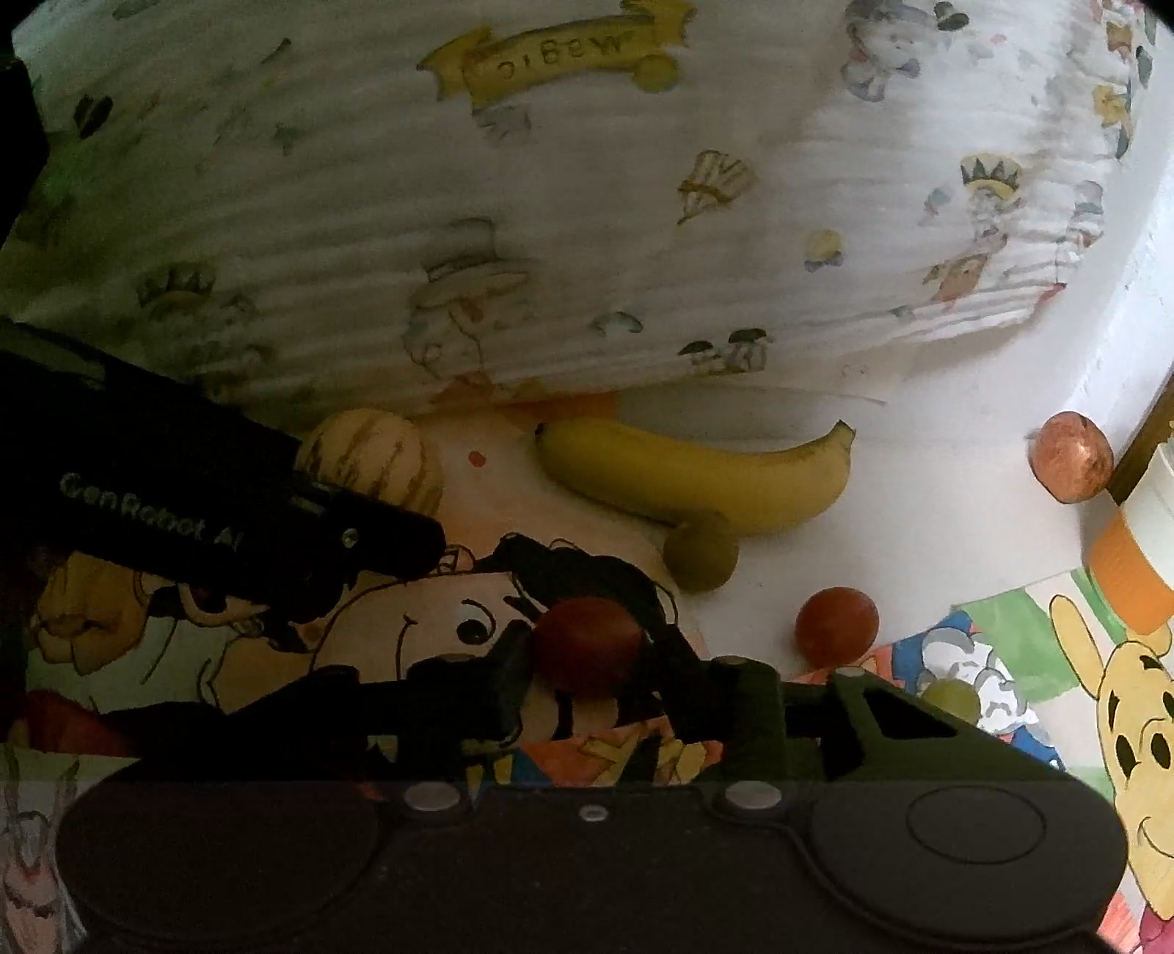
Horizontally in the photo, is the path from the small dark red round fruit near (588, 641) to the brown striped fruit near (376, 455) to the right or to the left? left
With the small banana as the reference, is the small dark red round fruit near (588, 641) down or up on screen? down
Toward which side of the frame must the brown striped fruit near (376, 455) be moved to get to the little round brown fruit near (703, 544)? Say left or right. right
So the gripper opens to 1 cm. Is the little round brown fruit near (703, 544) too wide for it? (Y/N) Y
